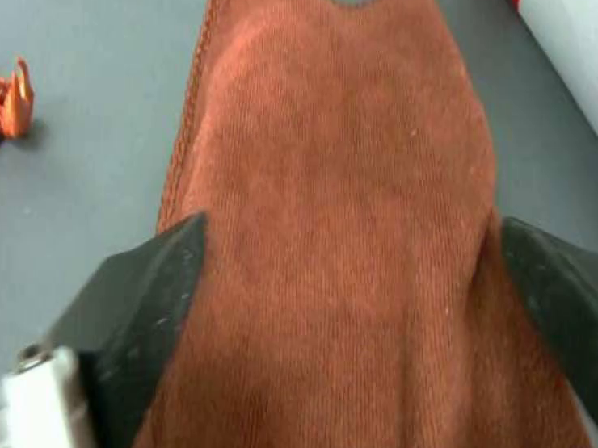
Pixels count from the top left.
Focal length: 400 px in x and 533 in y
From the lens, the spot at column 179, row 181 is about 14.8 cm away.
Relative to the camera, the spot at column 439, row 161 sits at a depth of 14.7 cm.
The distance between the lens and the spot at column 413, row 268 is 13.0 cm.
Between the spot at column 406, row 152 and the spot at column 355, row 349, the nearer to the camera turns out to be the spot at column 355, row 349.
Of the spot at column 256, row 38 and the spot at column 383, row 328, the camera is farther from the spot at column 256, row 38.
